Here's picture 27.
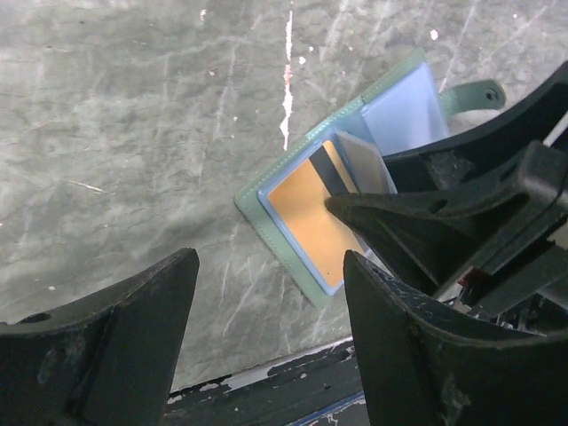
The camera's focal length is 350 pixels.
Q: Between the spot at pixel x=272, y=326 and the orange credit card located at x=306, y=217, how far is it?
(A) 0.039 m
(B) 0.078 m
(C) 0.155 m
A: B
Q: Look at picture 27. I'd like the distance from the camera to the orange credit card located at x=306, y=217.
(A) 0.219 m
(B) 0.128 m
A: A
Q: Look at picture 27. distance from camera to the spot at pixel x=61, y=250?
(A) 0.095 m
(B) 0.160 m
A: B
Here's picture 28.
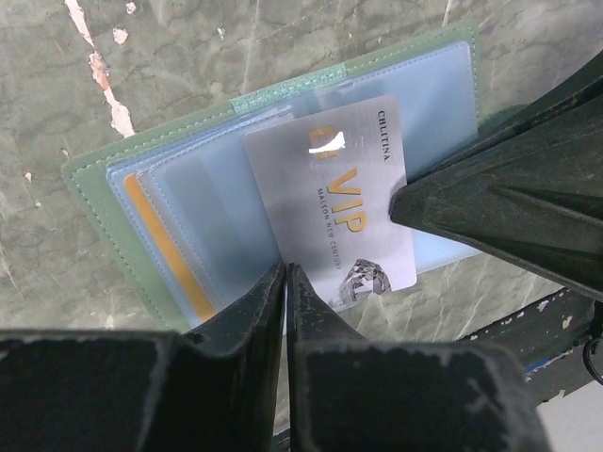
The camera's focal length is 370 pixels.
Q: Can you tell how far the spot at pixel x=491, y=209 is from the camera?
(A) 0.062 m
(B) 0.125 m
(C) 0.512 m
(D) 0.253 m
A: B
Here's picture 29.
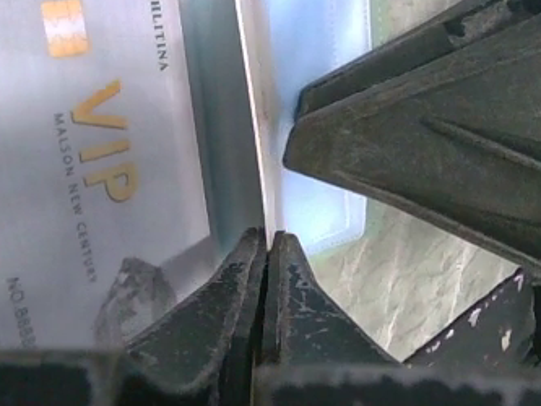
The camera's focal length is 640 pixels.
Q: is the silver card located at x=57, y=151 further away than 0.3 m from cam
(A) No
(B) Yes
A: A
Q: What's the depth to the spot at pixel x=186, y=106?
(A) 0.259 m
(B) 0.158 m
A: B
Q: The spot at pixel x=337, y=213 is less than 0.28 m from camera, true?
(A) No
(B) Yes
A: B
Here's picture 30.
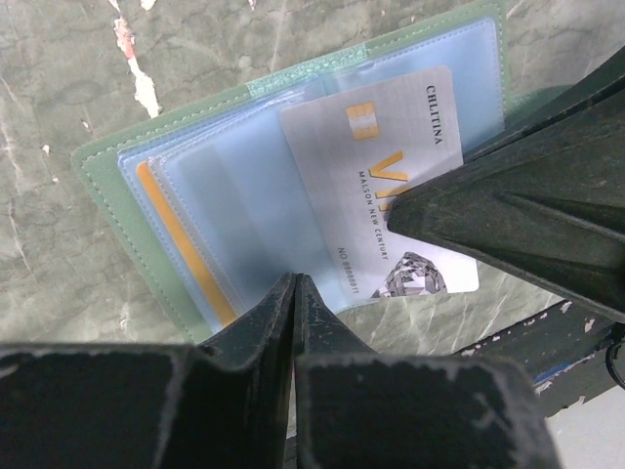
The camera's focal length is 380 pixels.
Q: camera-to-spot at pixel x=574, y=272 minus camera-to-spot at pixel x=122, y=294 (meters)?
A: -0.021 m
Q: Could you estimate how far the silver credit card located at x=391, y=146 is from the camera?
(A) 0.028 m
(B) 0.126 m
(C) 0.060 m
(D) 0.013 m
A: B
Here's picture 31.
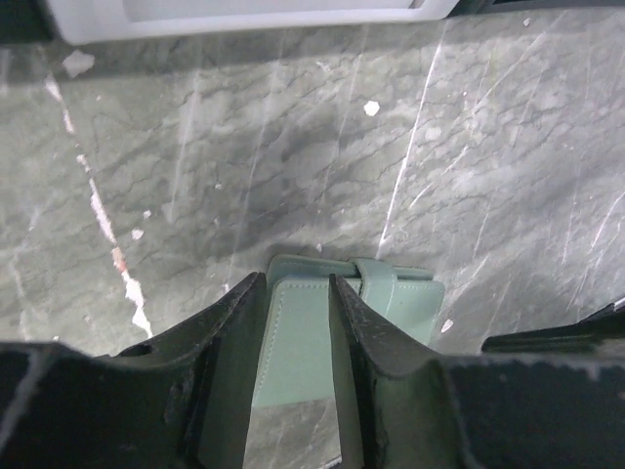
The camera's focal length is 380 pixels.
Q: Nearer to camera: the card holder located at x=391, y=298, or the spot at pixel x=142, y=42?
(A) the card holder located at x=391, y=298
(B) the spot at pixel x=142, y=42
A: B
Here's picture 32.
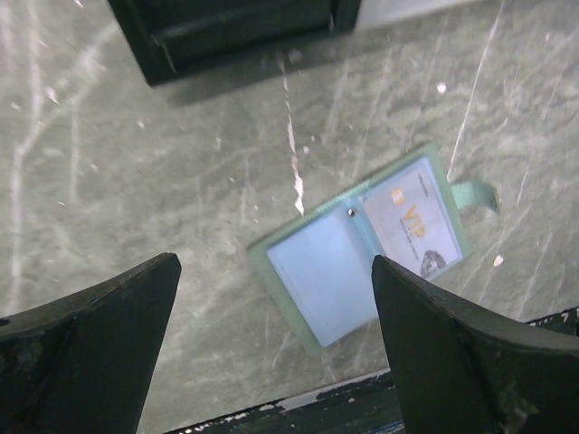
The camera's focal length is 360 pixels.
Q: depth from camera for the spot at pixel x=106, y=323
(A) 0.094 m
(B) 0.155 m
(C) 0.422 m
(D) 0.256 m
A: A
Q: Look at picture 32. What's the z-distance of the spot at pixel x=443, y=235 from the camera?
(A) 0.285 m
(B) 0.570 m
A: A
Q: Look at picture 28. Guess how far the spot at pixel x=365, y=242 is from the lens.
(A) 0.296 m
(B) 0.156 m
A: B
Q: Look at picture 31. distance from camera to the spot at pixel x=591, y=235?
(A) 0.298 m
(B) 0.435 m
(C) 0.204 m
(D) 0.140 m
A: A
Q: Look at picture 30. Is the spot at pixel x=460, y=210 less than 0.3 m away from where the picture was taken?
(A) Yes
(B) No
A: A
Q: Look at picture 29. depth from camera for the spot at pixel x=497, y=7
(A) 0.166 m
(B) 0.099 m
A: A
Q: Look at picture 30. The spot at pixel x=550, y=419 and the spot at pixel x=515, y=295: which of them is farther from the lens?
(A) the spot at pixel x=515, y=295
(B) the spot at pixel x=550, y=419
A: B
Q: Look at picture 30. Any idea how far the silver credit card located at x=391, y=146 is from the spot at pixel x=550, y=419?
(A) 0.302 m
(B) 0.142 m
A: A
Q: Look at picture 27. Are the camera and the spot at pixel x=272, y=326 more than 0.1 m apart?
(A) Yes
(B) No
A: A
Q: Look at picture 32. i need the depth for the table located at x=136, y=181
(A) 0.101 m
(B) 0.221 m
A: B
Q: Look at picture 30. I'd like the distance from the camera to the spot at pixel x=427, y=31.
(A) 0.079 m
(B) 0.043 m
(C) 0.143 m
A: C
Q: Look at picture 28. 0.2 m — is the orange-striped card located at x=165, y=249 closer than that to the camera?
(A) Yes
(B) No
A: A
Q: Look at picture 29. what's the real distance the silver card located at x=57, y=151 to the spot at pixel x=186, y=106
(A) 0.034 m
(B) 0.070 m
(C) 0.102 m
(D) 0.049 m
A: A
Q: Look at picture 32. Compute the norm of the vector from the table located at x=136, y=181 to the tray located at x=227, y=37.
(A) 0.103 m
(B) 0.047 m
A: A
